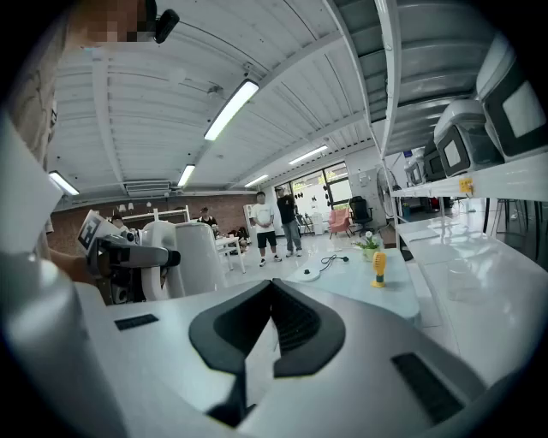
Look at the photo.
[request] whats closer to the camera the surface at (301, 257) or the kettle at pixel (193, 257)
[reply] The kettle at pixel (193, 257).
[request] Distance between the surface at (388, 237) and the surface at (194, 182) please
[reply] ~5.96 metres.
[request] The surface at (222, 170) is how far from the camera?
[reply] ~3.96 metres.
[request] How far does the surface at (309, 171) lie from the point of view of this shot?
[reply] ~4.92 metres.
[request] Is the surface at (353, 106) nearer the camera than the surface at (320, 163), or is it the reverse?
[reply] The surface at (353, 106).
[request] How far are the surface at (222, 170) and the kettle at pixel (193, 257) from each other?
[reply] ~4.34 metres.
